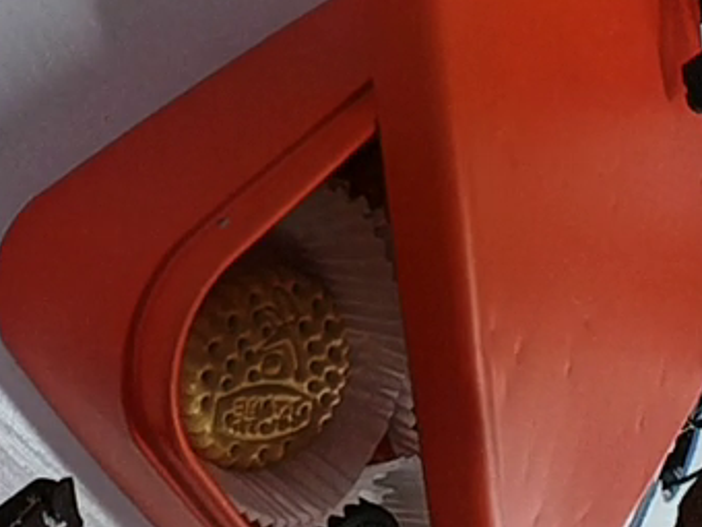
1. Any idea how far point <430, 271> is from point <663, 174>? Use centimeters. Round it.
11 centimeters
2. Any idea how far point <657, 319> is from point <106, 391>? Use centimeters. Round it.
15 centimeters
3. Any idea how far point <126, 180> is from point <395, 91>? Use centimeters. Round it.
5 centimeters
4. How far is point <430, 271> from where the picture was taken? Use centimeters. Round it.
11 centimeters
5. Depth estimate for point <106, 391>, please. Use centimeters. Round it.
9 centimeters
6. the depth at point <513, 79>? Use centimeters. Round it.
11 centimeters
